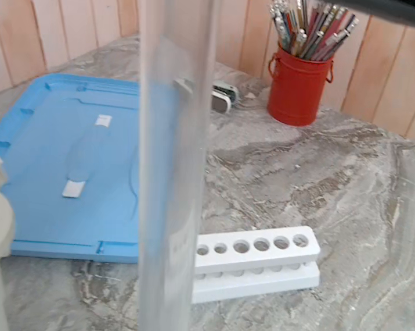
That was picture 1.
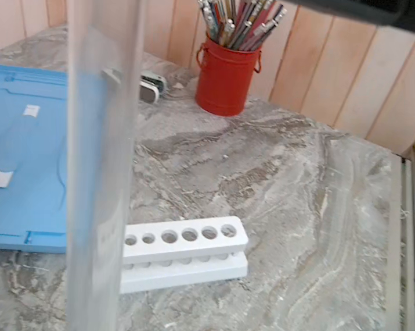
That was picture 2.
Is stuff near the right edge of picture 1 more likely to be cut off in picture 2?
no

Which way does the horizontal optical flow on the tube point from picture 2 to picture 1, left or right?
right

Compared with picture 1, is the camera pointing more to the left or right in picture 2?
right

